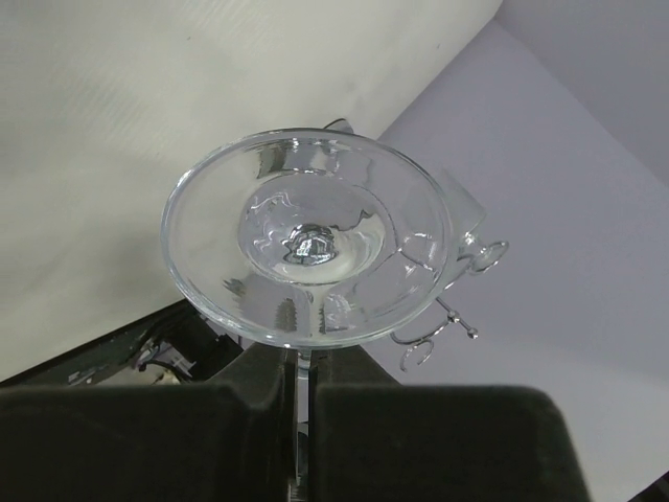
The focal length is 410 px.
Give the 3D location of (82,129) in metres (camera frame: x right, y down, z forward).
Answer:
(-0.108, -0.054, 0.172)

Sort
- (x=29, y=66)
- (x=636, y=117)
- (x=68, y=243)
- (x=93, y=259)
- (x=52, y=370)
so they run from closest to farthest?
(x=29, y=66) < (x=68, y=243) < (x=93, y=259) < (x=52, y=370) < (x=636, y=117)

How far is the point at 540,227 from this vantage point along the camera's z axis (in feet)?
2.868

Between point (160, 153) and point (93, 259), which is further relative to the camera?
point (93, 259)

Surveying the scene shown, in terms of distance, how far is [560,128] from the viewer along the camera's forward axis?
84.2 cm

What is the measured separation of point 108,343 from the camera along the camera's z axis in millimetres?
452

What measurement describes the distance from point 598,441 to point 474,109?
79.9cm

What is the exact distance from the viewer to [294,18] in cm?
23.7

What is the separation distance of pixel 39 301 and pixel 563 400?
3.321 ft

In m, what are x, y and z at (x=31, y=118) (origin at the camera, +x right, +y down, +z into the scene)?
(-0.112, -0.050, 0.149)

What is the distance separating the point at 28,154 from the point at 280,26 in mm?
147

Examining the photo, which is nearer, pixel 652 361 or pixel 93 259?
pixel 93 259

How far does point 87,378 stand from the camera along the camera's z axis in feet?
1.585

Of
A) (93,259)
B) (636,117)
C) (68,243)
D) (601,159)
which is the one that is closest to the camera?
(68,243)

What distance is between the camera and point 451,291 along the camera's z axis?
3.002 ft

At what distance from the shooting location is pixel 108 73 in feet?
0.526

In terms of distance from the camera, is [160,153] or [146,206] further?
[146,206]

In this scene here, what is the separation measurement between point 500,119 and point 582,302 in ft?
1.427

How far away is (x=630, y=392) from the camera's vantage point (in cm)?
90.0

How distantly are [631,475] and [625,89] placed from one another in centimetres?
84.2

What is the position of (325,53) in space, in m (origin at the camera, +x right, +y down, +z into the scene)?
(-0.009, -0.155, 0.313)

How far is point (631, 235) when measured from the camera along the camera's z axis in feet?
2.804

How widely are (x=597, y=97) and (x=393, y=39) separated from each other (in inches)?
22.18
